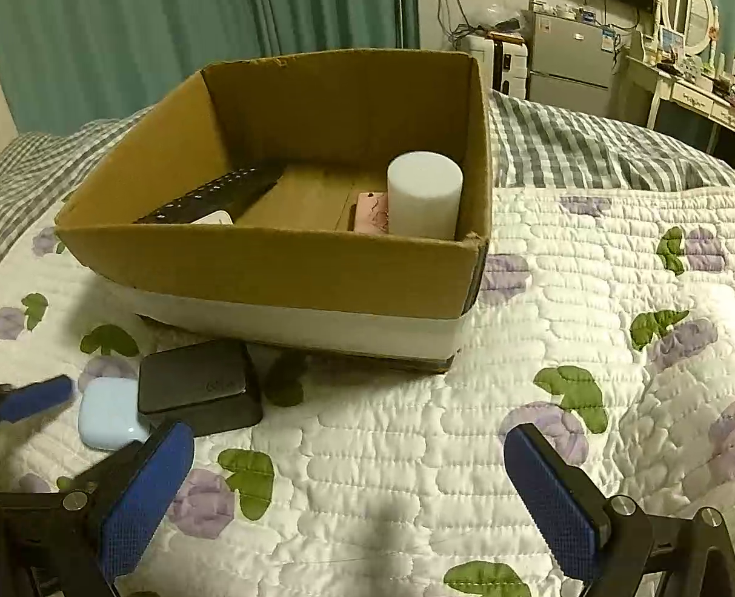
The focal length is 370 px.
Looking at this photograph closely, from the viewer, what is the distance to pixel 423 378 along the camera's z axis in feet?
0.640

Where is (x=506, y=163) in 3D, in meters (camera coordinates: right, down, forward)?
(0.126, -0.123, 0.308)

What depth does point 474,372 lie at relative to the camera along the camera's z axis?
0.191m

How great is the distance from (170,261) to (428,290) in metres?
0.109

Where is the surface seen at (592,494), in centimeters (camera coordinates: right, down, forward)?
(5.2, 4.4, 6.6)

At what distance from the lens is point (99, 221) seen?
0.586ft

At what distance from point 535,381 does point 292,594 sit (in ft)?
0.517

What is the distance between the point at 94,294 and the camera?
242 mm

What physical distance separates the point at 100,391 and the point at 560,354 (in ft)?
0.893

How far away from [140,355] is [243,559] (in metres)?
0.152

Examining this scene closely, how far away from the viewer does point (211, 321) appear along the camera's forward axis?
0.607 ft

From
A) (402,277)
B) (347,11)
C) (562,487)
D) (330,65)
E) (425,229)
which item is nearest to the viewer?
(562,487)

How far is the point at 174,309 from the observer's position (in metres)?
0.183

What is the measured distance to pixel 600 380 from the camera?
17.3 cm

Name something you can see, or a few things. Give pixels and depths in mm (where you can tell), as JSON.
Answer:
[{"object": "dressing table", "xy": [700, 95]}, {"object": "white cylinder", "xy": [424, 193], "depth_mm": 142}, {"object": "small fridge", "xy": [569, 60], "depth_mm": 1212}, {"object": "open cardboard box", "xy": [285, 272], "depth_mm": 138}, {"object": "black remote", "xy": [218, 196], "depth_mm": 238}, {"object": "quilt", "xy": [594, 393], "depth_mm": 168}]

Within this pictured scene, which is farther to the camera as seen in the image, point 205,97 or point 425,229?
point 205,97

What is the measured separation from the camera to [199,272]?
5.83 inches

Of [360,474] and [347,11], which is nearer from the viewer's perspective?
[360,474]
